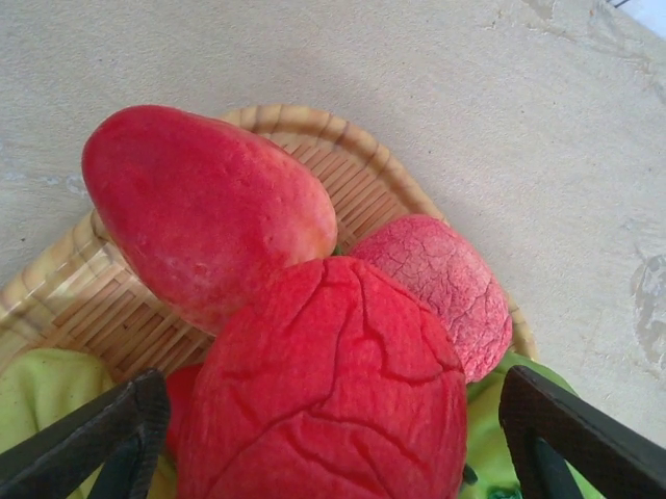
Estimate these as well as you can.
Could you figure out which of point (144, 85) and point (482, 408) is farther away? Format: JSON
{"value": "point (144, 85)"}
Between point (534, 184) and point (458, 284), which is further from where the shot was taken? Format: JSON
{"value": "point (534, 184)"}
Determine whether point (56, 416) is located at a distance greater than 70 millimeters from the camera. Format: JSON
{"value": true}
How far away from the viewer does point (615, 270) sit (mm)? Format: JSON
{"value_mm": 232}
